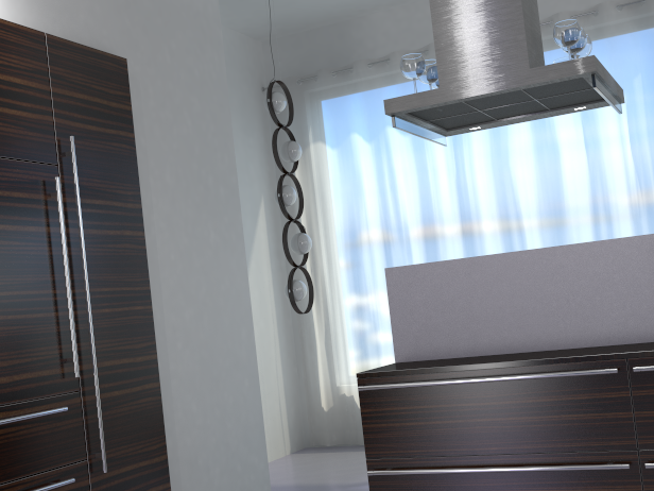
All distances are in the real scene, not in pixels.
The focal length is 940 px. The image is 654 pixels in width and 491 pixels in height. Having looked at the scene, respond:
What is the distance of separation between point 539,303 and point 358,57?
13.6 ft

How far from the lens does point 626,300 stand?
398 centimetres

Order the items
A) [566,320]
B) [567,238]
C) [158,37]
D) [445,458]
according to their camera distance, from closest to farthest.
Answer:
[445,458], [566,320], [158,37], [567,238]

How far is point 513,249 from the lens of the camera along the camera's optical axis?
7.16 metres

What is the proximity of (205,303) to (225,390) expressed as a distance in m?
0.51

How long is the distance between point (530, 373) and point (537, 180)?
3.61 m

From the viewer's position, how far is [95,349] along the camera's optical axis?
4210mm

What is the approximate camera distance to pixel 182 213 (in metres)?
5.12

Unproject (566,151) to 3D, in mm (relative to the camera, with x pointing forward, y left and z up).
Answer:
(7037, -1769, 693)

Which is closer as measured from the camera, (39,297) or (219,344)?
(39,297)

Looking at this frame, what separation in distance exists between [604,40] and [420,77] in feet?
8.83

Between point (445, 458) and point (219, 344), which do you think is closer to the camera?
point (445, 458)

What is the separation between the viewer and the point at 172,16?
17.4ft

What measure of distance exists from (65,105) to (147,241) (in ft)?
2.81

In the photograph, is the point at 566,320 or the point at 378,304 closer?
the point at 566,320

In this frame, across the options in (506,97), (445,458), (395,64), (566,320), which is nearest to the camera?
(445,458)

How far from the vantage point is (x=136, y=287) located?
4.55 metres

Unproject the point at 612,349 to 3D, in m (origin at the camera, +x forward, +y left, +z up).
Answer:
(3.78, -1.14, -0.41)

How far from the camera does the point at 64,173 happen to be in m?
4.18

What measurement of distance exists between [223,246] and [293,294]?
1.25 meters

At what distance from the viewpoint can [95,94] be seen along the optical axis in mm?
4463

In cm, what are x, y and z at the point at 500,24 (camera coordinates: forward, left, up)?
(430, -78, 99)

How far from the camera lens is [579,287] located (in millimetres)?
4066
